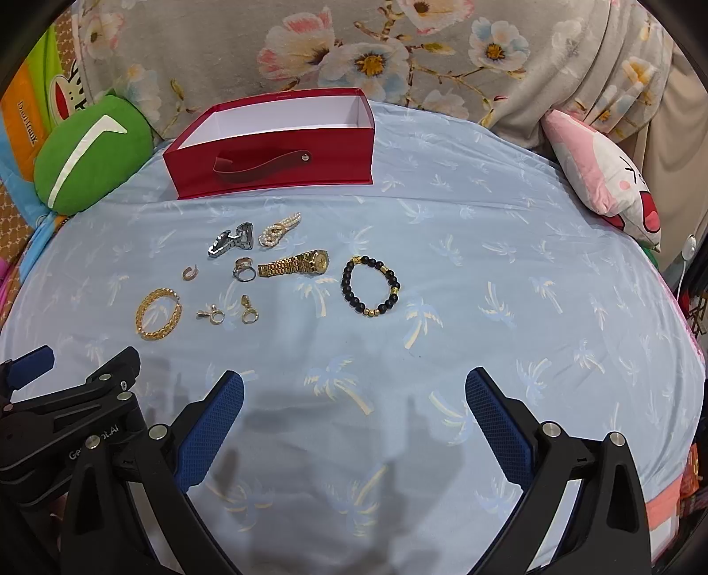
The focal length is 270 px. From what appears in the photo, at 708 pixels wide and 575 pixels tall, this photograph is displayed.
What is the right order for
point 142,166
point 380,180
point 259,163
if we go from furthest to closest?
point 142,166 > point 380,180 > point 259,163

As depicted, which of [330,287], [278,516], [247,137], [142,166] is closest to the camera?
[278,516]

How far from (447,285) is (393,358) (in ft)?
0.331

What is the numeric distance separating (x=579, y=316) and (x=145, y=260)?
54.3cm

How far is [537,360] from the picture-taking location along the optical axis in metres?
0.213

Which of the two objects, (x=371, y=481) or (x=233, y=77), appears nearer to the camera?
(x=371, y=481)

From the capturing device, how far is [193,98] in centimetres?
45.1

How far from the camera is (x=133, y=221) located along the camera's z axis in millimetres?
328

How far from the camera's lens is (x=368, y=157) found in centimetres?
35.2

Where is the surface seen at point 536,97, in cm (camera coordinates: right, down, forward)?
(46.2, -50.8, 44.0)

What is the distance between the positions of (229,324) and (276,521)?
0.548ft

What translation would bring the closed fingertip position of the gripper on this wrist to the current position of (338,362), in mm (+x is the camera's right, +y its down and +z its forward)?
(-15, 14, 80)

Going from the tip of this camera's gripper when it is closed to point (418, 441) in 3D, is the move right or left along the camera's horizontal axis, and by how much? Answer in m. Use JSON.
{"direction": "right", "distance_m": 0.043}

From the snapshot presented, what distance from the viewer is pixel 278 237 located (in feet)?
0.969

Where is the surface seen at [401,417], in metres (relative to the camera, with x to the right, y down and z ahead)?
(0.033, 0.087, 0.183)

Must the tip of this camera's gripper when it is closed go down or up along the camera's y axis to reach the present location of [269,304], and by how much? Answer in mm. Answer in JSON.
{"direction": "up", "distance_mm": 30}

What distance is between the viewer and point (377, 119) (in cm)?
51.7

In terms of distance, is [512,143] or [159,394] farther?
[512,143]

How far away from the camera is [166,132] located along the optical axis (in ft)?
1.653

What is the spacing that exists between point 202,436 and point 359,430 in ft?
0.419

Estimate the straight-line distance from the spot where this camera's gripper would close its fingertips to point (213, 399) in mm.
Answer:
69

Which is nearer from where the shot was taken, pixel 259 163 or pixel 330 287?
pixel 330 287

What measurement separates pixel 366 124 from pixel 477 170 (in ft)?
0.763

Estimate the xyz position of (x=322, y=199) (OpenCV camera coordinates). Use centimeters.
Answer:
(-4.2, -12.4, 33.3)

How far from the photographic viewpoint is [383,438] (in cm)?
17.3

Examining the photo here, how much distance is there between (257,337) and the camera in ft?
0.721

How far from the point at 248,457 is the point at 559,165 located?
0.896 metres
